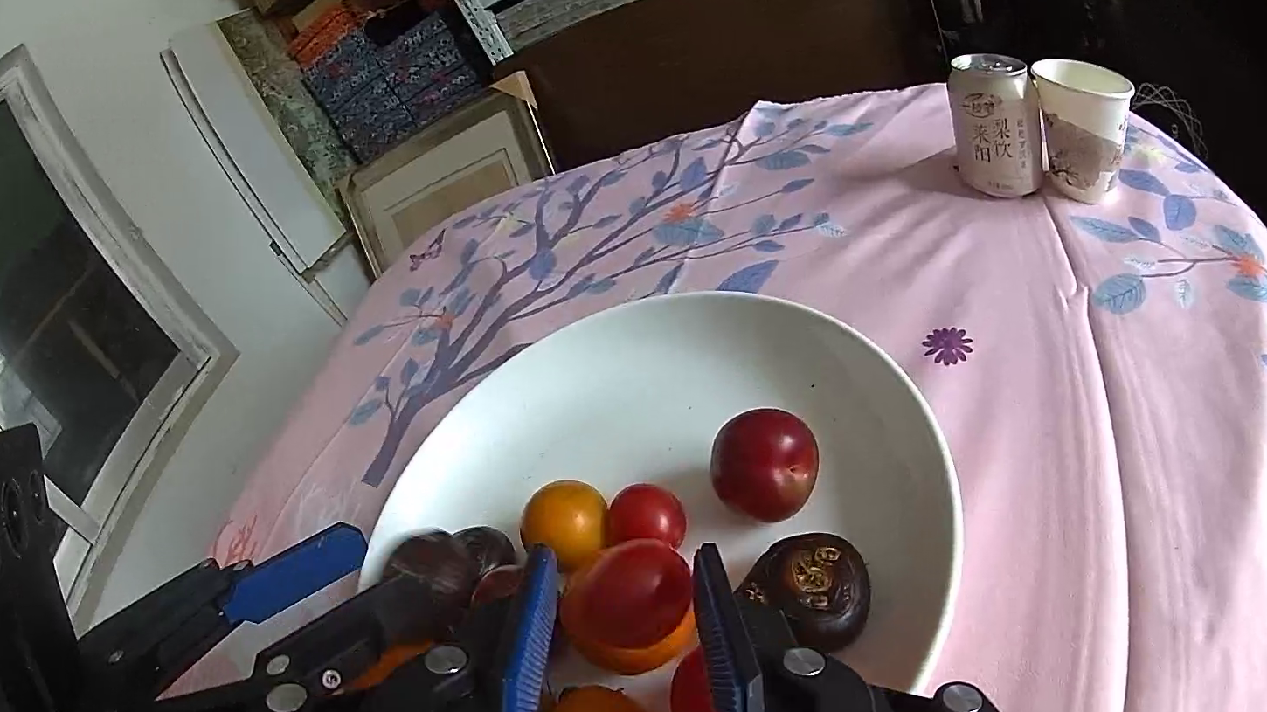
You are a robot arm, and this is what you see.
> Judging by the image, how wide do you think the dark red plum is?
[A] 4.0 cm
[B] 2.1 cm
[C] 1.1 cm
A
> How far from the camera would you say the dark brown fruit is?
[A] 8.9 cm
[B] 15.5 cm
B
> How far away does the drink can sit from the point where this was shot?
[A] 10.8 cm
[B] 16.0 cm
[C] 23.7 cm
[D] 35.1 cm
C
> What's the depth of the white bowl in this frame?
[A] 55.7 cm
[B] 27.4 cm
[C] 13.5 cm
B
